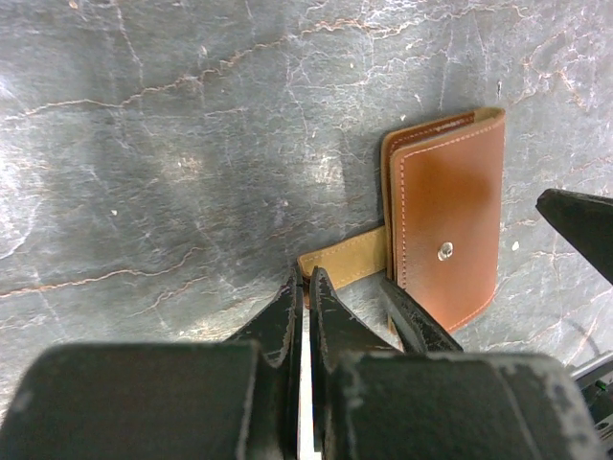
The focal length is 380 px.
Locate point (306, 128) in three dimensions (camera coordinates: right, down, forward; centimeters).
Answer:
(-0.2, -3.7, 13.7)

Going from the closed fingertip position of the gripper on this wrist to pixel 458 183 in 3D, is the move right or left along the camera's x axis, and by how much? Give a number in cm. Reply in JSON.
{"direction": "right", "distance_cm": 6.5}

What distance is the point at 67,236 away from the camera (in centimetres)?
10.7

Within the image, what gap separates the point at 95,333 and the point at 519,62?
22.2cm

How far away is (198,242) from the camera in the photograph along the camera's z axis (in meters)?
0.129

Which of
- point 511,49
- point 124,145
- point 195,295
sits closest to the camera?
point 124,145

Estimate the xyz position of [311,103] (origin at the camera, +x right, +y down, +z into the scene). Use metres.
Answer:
(0.000, -0.046, 0.135)

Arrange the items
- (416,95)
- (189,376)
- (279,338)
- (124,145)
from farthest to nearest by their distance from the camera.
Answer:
(416,95)
(124,145)
(279,338)
(189,376)

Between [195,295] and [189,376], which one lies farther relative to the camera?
[195,295]

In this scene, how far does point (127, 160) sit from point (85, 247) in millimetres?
29

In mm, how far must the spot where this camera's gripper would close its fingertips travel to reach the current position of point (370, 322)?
56

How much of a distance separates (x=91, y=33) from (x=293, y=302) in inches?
3.51

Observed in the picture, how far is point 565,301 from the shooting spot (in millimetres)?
312

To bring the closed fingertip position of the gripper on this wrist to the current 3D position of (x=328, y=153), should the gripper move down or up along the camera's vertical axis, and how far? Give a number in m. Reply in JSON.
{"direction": "up", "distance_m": 0.049}

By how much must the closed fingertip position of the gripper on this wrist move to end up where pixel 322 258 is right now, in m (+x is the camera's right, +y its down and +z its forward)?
(0.006, -0.008, 0.008)

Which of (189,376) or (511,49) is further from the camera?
(511,49)

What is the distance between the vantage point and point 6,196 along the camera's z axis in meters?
0.097

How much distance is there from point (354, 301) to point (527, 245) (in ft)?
0.475

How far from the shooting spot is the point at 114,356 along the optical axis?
0.033 metres

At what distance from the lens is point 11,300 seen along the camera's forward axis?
105mm

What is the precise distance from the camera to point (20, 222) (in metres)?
0.100

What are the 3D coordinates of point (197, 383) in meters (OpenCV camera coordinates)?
(-0.010, 0.013, 0.032)

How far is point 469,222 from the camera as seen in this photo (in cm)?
17.4

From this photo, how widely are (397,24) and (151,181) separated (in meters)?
0.109

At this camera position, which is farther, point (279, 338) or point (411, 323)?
point (411, 323)

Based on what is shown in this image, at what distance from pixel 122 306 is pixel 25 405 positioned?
0.099m

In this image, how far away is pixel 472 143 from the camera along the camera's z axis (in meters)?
0.157
